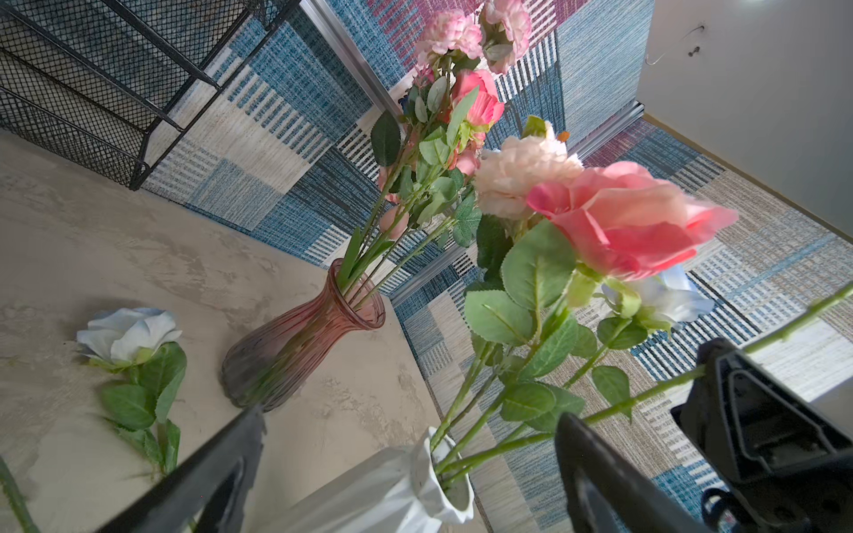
(1) Trimming the picture strip by strip from its top, does the pink rose at <635, 226> survive longer than the pale rose at <451, 32>?
Solution: yes
(2) From the camera's perspective, should a hand pushing the pale rose at <451, 32> sideways toward the gripper start on its left or right side?
Solution: right
(3) Splitting the photo into two halves along a vertical line through the gripper, is the pale rose at <451, 32> missing from the right or left part?
Solution: left
